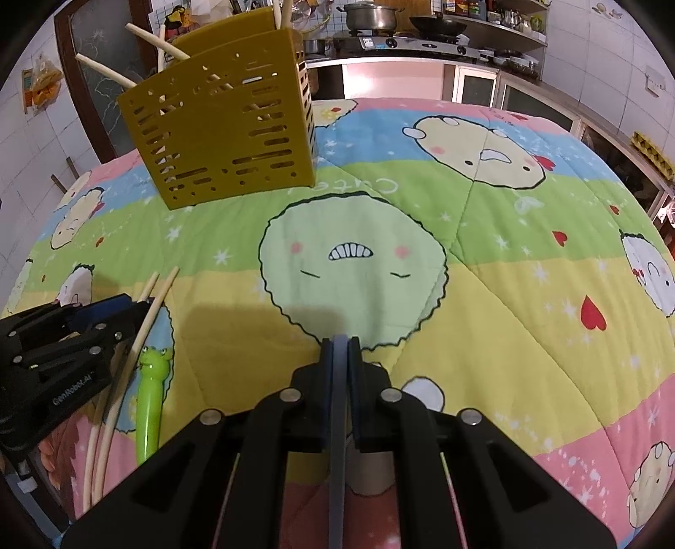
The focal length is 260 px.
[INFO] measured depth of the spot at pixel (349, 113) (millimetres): 275
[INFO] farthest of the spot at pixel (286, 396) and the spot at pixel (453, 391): spot at pixel (453, 391)
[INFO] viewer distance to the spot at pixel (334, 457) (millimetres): 87
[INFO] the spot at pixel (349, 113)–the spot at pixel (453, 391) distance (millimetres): 309
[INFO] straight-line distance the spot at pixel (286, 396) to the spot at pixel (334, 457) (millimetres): 43
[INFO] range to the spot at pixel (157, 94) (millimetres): 122
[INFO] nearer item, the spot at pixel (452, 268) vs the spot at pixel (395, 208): spot at pixel (452, 268)
